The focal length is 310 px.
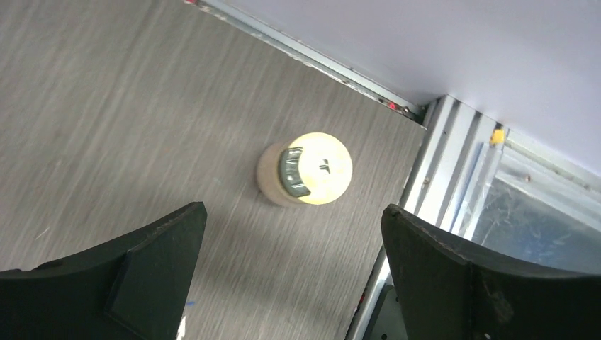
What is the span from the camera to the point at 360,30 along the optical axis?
0.288m

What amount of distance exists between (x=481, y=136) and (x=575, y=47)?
0.140 m

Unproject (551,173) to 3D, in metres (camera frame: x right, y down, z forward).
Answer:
(0.302, -0.001, 0.360)

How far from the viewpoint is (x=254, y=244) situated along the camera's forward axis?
0.291m

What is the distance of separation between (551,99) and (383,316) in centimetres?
25.7

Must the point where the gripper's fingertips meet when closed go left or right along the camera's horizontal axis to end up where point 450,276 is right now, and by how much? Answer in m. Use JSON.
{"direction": "right", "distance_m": 0.045}

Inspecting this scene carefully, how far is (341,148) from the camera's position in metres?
0.198

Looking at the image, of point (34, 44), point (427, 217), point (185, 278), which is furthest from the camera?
point (427, 217)

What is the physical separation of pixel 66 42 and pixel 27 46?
2.9 centimetres

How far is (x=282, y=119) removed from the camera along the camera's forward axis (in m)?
0.300

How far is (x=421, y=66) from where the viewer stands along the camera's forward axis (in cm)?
30.7

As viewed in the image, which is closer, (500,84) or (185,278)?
(185,278)

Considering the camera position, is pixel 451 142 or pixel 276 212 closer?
pixel 276 212

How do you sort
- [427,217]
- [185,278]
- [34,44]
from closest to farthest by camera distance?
1. [185,278]
2. [34,44]
3. [427,217]

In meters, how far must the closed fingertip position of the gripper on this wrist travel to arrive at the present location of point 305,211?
0.154

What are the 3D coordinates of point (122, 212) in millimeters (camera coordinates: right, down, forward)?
(-153, 34, 268)

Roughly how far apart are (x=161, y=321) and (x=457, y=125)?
0.343 meters

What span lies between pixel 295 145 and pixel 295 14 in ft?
0.567

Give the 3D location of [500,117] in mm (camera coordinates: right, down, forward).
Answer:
(226, -62, 337)

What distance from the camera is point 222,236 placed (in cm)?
28.5

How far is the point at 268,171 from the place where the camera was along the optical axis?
0.260m

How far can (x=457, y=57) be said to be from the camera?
0.273 m

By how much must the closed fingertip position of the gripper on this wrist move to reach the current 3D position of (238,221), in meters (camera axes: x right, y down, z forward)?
(-0.052, 0.027, 0.139)

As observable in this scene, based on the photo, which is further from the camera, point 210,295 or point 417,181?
point 417,181

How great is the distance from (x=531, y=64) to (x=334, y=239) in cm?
22.5

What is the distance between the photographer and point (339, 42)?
31.7cm

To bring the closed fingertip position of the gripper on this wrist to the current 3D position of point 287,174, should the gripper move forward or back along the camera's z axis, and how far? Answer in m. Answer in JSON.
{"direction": "forward", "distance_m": 0.042}
